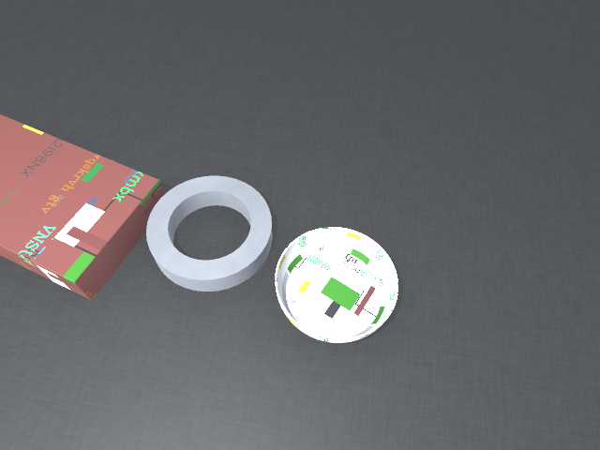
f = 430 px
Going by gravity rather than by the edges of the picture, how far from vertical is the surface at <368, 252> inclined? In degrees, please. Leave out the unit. 18
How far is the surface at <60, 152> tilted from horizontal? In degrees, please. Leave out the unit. 0
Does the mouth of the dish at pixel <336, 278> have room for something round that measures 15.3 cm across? no
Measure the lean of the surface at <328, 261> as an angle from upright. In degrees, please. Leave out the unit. 90
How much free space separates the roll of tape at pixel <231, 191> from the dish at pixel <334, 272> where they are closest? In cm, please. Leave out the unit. 1.9
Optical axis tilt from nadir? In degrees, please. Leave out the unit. 33
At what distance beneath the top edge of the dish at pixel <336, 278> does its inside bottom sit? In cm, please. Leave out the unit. 2.7
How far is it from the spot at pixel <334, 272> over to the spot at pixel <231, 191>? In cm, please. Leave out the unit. 12.6
